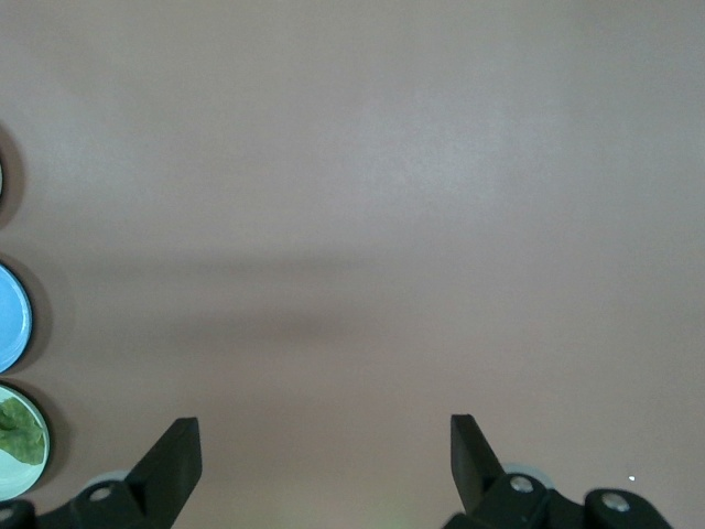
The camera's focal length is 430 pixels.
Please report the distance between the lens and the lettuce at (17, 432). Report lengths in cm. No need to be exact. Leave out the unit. 66
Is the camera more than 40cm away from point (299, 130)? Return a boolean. true
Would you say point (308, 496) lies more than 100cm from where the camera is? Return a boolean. false
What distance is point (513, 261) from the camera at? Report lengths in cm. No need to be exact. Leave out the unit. 61
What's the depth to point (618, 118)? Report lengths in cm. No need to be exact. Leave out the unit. 58
